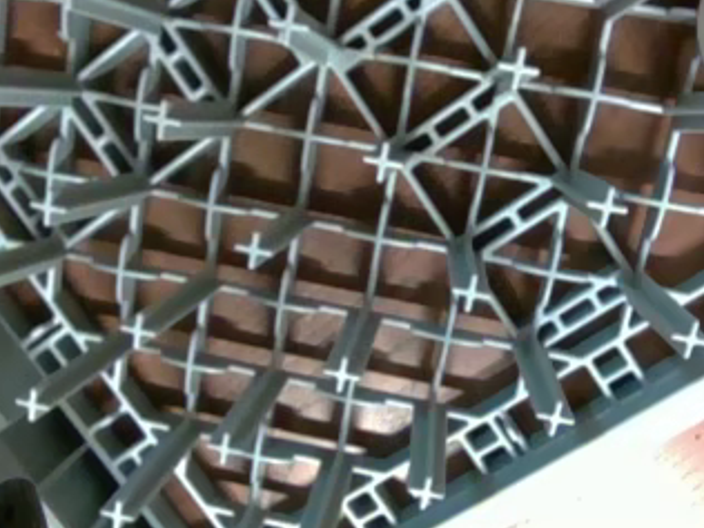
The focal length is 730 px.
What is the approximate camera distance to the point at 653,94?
0.30 m

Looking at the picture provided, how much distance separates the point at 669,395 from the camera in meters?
0.30

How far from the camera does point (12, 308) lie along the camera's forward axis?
1.172 feet

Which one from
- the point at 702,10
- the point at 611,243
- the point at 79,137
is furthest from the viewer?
the point at 79,137

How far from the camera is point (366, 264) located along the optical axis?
33.1 cm

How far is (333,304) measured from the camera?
33.1cm

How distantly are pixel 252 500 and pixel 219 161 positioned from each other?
0.544 feet

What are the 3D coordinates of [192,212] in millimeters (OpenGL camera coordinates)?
(-73, 24, -337)

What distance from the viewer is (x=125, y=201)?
0.31 m

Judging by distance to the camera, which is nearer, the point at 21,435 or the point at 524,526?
the point at 21,435

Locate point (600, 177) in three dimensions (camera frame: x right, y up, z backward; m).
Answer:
(0.108, 0.038, -0.311)

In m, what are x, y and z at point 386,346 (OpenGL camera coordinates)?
(0.017, -0.039, -0.341)

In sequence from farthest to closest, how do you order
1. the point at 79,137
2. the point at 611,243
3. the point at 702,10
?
1. the point at 79,137
2. the point at 611,243
3. the point at 702,10

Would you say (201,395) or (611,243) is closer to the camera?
(611,243)

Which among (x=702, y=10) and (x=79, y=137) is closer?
(x=702, y=10)

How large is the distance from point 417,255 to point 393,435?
0.298 ft

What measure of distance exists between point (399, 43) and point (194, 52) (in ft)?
0.29

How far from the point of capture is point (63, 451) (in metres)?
0.34

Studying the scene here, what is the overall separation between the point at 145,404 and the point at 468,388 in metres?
0.16

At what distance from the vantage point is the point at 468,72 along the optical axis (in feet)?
0.99

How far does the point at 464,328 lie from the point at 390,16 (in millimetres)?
140

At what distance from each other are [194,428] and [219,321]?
53 millimetres

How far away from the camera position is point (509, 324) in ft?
1.05
